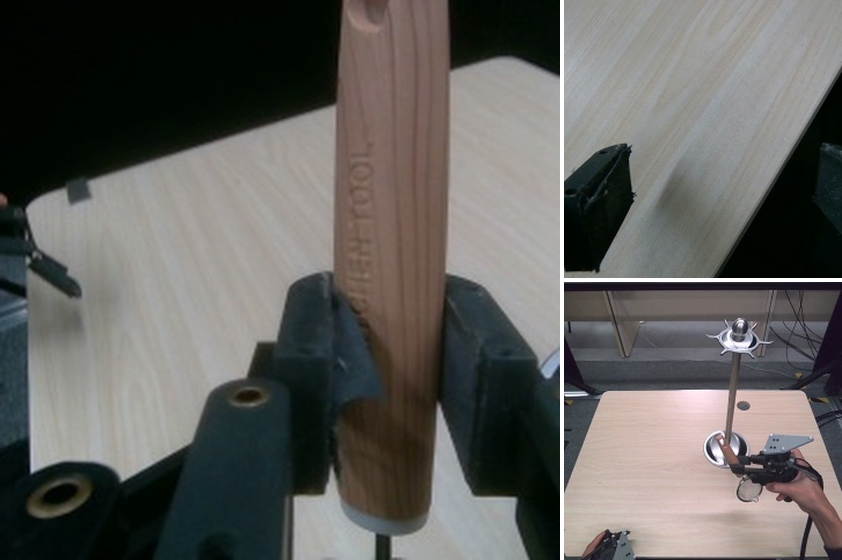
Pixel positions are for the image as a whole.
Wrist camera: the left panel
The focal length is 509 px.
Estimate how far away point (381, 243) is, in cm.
8.8
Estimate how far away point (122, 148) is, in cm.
69.5
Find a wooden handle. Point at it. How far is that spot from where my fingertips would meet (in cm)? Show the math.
Where the fingertips would meet: at (375, 308), depth: about 11.2 cm
Wooden handle: at (391, 220), depth: about 8.7 cm
Ahead = object depth - fingertip depth = 8.7 - 11.2 = -2.5 cm
Right of the fingertips: about 0.1 cm
Down from the fingertips: about -1.7 cm
Distance = sqrt(ahead^2 + right^2 + down^2) = sqrt((-2.5)^2 + 0.1^2 + (-1.7)^2) = 3.0 cm
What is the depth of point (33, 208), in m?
0.496
